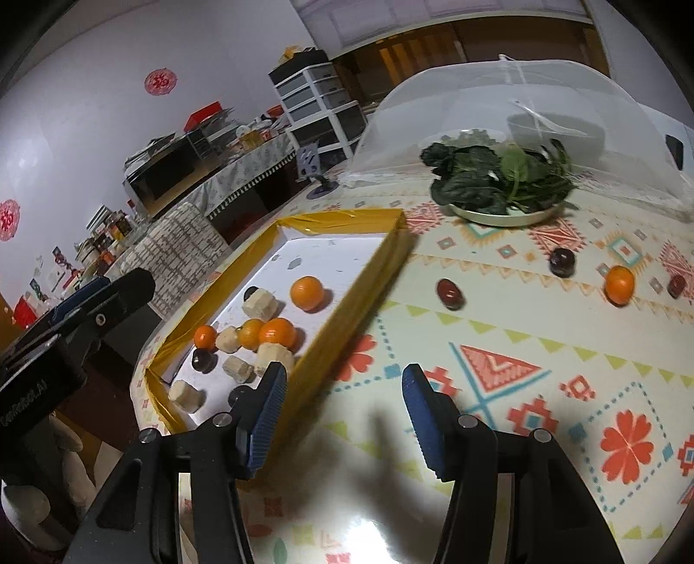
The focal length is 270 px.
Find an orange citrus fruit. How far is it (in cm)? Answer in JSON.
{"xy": [278, 329], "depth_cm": 23.1}
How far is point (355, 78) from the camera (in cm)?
124.6
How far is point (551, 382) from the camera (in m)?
0.134
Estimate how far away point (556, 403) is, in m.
0.122
